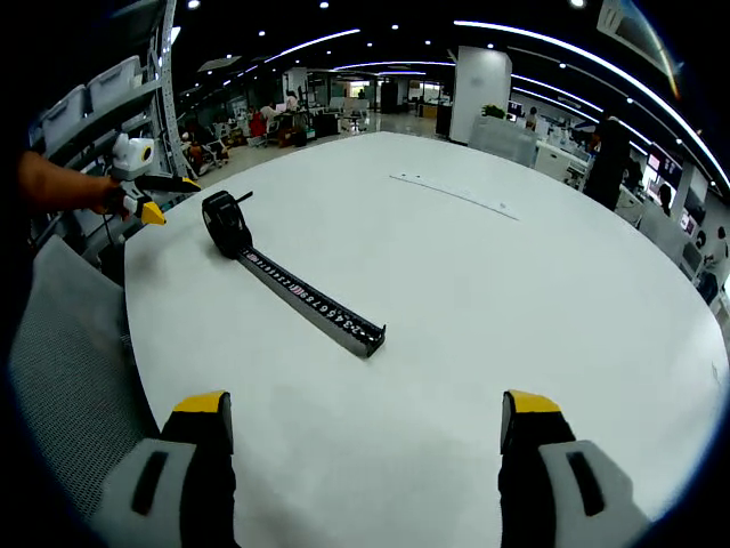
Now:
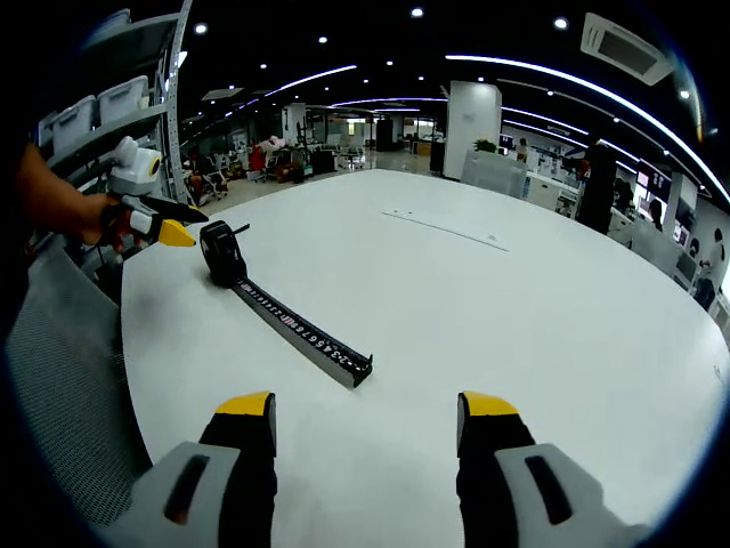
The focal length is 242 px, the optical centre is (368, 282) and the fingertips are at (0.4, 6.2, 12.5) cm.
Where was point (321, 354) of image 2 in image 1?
[332, 324]
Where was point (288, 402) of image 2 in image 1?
[298, 374]
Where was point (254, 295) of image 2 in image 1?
[261, 265]
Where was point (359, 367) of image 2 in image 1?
[372, 337]
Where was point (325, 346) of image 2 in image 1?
[337, 316]
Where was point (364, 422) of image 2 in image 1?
[377, 394]
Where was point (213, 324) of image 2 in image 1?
[219, 296]
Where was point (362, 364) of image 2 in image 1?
[375, 334]
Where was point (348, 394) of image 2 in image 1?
[360, 364]
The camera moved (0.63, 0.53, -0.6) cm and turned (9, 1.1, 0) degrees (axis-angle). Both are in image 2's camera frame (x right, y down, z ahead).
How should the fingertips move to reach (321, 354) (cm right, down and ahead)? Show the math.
Same point in image 1: (332, 324)
Lens distortion: too large to triangulate
Depth by eye ~ 20.6 cm
Right of the camera ~ -4.2 cm
Down from the camera ~ 6.4 cm
Offset = (right, down, depth) - fingertips = (-4.2, 6.4, 20.6) - (0.4, 6.2, 12.5) = (-4.6, 0.2, 8.1) cm
Would closing now pinch that exact spot? no
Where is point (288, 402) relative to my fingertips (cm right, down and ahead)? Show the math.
Same point in image 1: (298, 374)
Lens distortion: too large to triangulate
Depth by eye ~ 17.7 cm
Right of the camera ~ -6.7 cm
Down from the camera ~ 10.1 cm
Offset = (right, down, depth) - fingertips = (-6.7, 10.1, 17.7) - (0.4, 6.2, 12.5) = (-7.1, 3.9, 5.2) cm
Would closing now pinch that exact spot? no
